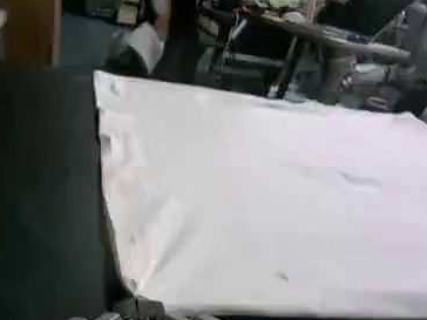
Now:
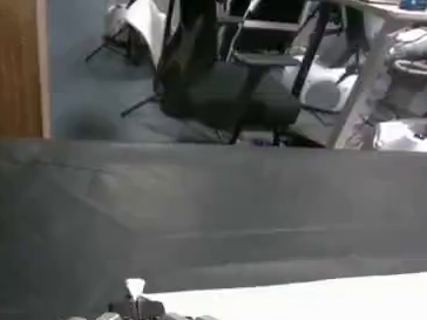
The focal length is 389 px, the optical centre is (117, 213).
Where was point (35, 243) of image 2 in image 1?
[49, 101]
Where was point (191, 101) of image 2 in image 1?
hidden
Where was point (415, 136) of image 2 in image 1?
hidden
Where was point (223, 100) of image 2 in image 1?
hidden
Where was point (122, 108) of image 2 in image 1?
hidden
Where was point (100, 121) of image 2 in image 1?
hidden
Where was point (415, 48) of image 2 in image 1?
[370, 80]
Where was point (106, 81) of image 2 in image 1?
hidden
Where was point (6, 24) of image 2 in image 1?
[29, 18]
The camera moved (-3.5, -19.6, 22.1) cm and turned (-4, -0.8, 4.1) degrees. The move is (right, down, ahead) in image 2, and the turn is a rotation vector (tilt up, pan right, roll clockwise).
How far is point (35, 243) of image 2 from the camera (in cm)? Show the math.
In image 1: (49, 101)
Lens distortion: small
Corrected for the turn = (49, 101) rotated by (4, 0.8, -4.1) degrees = (44, 76)
Disparity in y = 76 - 243 = -167 px
Pixels from centre = 76 - 213 = -137 px
Depth = (focal length · move down - pixels from centre · move ahead) / disparity = (389 · (-19.6) - (-137) · 22.1) / (-167) = (-7624.4 - (-3027.7)) / (-167) = -4596.7 / (-167) = 27.5 cm
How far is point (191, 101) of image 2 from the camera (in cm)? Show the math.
In image 1: hidden, so can't triangulate
Depth by eye ≈ 142.2 cm
